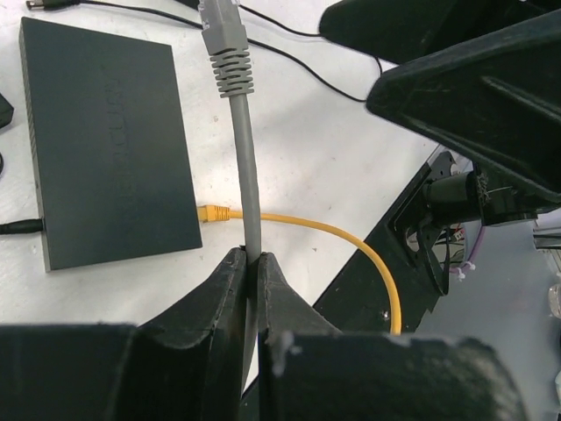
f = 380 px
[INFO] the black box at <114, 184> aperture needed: 10 cm.
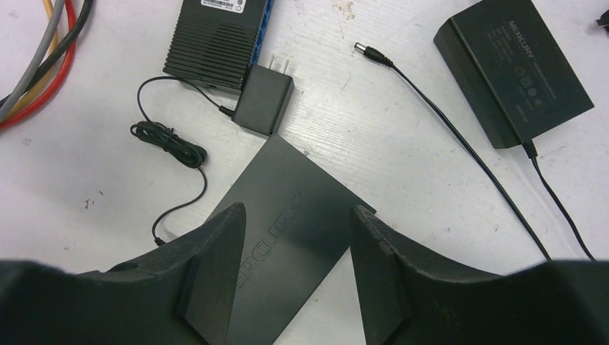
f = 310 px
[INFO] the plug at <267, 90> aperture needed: 4 cm.
